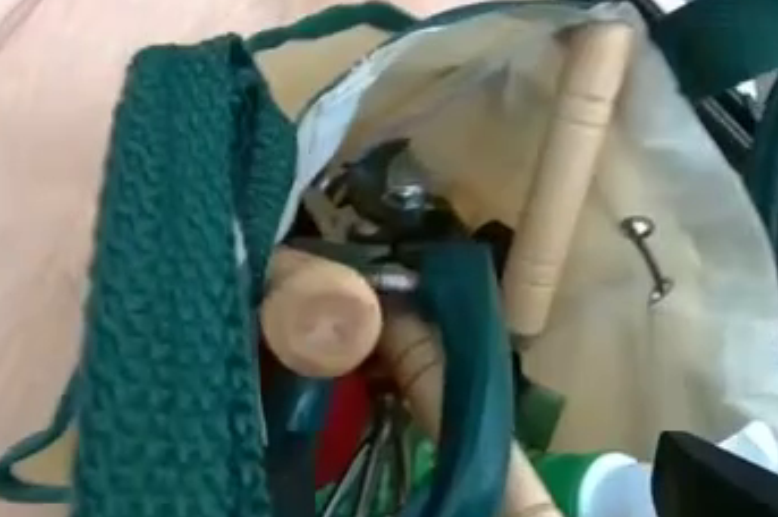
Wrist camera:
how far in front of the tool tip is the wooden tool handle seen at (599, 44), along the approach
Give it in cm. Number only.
12.4
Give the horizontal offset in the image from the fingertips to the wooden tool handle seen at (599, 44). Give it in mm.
right 42
